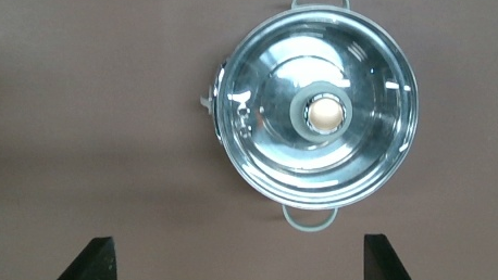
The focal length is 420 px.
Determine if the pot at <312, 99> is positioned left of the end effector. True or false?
false
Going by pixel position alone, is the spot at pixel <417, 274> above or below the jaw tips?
below
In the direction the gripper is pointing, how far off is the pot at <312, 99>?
28.5 cm
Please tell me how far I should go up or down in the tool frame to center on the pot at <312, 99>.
1.7 cm up
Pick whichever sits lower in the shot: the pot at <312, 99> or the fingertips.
the fingertips
